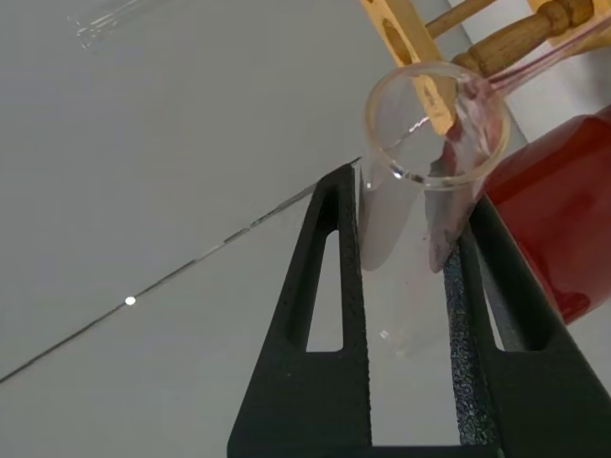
Range to the spot at (41, 8)? Report lengths in centimeters. Digits only.
Answer:
40.1
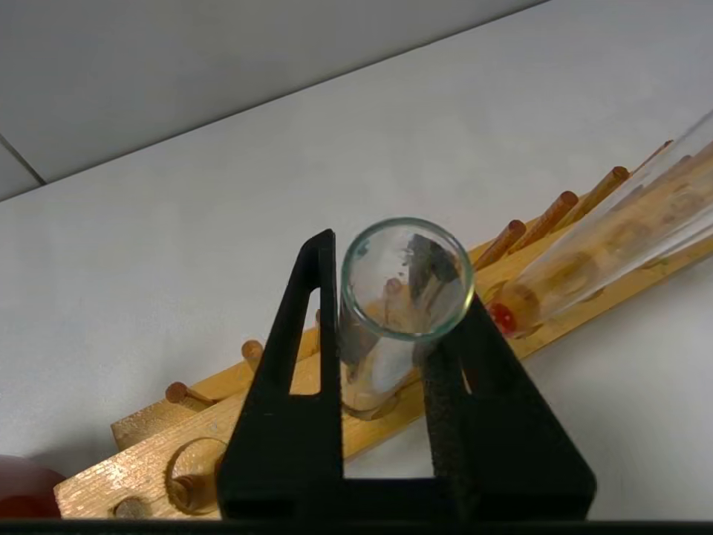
Range to the spot at (163, 433)? Report lengths in centimeters. Digits only.
Answer:
14.8
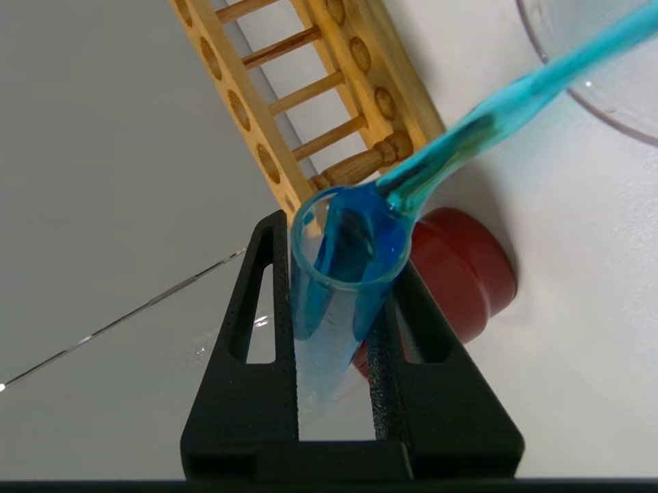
Range to the spot at (421, 31)? Report lengths in centimeters. Digits only.
Answer:
21.1
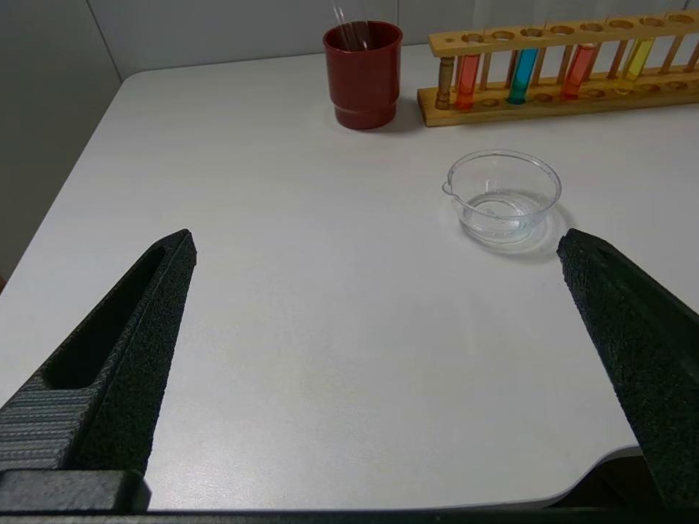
Range to the spot at (384, 199)? Report lengths in centimeters. Digits only.
Answer:
42.8
